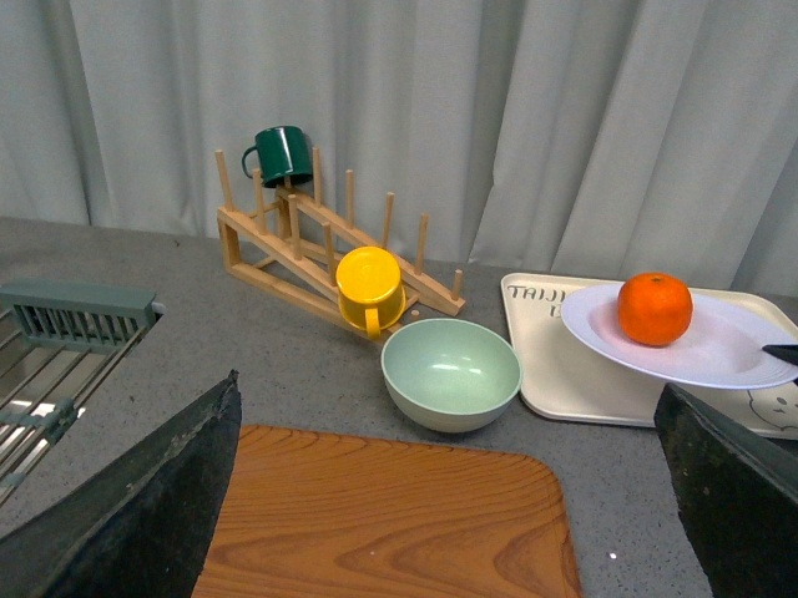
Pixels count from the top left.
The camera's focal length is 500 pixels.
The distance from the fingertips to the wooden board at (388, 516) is 0.329 m.
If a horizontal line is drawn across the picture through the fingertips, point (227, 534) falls below it.
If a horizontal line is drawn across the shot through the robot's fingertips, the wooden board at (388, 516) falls below it.
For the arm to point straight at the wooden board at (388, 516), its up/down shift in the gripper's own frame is 0.275 m down.
